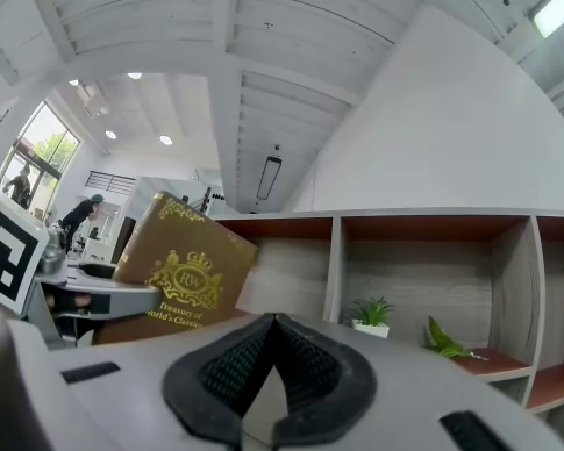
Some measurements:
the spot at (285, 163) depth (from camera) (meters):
2.53
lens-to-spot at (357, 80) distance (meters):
1.23
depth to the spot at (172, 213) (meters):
0.18
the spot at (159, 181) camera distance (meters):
3.01
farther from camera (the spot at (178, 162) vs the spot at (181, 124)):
spot at (178, 162)
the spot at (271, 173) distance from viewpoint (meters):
2.26
